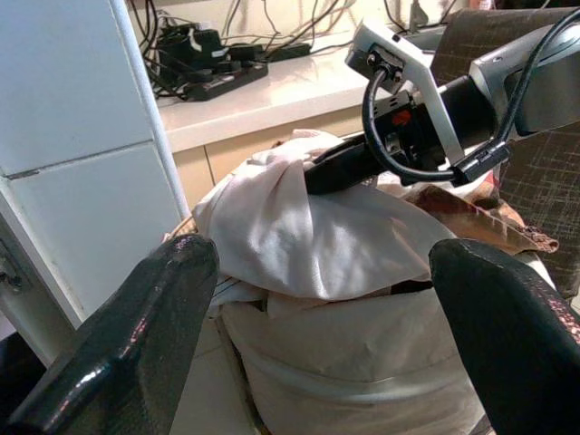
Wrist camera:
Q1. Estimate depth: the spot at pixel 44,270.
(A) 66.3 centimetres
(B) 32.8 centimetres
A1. (B)

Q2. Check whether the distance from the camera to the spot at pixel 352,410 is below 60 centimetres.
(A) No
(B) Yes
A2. (B)

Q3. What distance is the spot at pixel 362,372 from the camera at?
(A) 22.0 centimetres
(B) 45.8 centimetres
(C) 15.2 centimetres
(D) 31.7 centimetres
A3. (D)

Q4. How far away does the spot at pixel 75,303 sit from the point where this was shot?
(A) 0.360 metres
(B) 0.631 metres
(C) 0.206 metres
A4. (A)

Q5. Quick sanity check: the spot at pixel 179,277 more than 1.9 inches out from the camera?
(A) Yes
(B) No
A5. (A)

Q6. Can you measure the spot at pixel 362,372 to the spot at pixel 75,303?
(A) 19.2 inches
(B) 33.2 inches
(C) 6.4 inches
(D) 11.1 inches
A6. (D)

